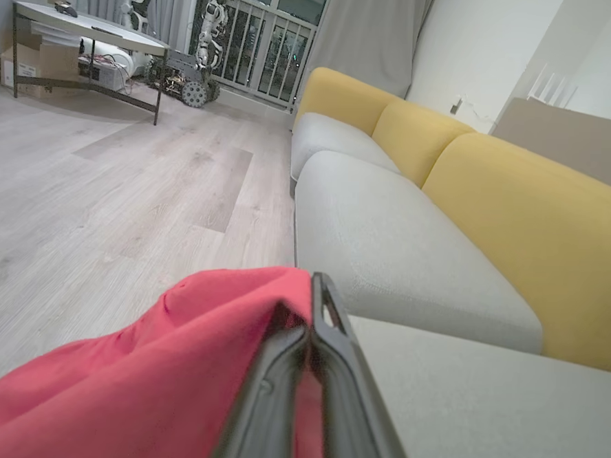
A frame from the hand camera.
Question: Do you think point 173,15 or point 217,141 is closer to the camera?
(A) point 173,15 (B) point 217,141
Answer: B

Question: depth of point 129,14
(A) 5.1 ft (B) 9.2 ft
Answer: B

Question: Find which of point 448,454 and point 281,225 lies farther from the camera.
(A) point 281,225 (B) point 448,454
Answer: A

